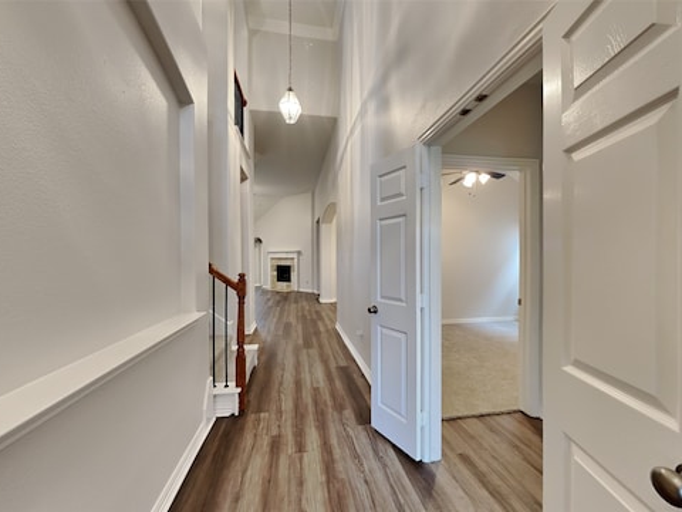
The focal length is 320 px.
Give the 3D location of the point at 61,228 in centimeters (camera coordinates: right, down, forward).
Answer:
(-88, -9, 101)

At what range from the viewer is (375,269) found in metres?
2.50

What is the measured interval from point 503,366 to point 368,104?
3380 mm

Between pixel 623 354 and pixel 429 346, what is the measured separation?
1.41 meters

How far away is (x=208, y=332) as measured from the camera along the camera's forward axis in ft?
8.22

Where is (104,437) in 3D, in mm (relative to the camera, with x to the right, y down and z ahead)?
(-856, 656, 1167)

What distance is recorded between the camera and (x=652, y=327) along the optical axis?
62 centimetres

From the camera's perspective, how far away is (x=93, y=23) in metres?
1.17

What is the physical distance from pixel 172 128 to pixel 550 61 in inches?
76.8

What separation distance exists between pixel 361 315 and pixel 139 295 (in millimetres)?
2727

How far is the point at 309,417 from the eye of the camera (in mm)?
2634

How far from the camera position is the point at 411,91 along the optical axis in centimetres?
229

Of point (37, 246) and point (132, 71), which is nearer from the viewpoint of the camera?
point (37, 246)

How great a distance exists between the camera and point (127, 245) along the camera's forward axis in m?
1.39

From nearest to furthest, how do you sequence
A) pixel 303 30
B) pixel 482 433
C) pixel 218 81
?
pixel 482 433 < pixel 218 81 < pixel 303 30

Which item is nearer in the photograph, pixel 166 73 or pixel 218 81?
pixel 166 73

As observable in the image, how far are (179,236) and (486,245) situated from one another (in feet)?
18.8

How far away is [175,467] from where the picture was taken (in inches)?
71.8

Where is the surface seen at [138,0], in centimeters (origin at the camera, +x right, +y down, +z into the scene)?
(-88, -111, 141)

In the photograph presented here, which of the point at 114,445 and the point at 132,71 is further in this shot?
the point at 132,71

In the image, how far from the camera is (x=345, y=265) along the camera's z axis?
5.09 metres

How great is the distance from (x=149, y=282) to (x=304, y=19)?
5.82m

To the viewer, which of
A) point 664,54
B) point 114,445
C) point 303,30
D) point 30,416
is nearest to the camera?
point 664,54
